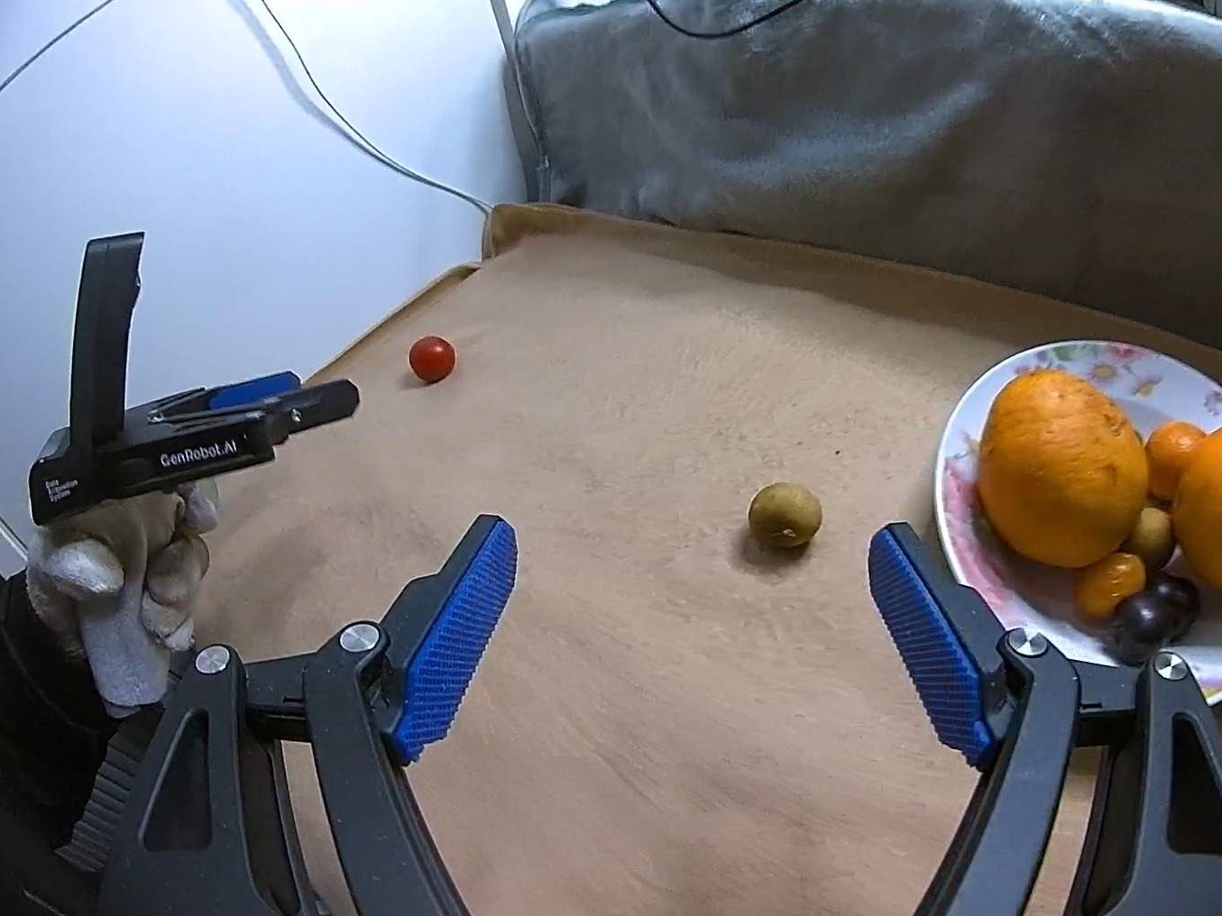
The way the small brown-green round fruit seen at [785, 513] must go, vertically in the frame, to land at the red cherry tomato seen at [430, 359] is up.
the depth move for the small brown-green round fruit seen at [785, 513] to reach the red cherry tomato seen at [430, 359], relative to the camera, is farther
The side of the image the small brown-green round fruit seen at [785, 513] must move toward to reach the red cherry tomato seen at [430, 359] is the left.
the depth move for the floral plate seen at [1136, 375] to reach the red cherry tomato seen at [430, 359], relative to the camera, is farther
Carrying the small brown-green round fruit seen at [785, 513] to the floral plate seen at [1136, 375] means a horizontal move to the right in the frame.
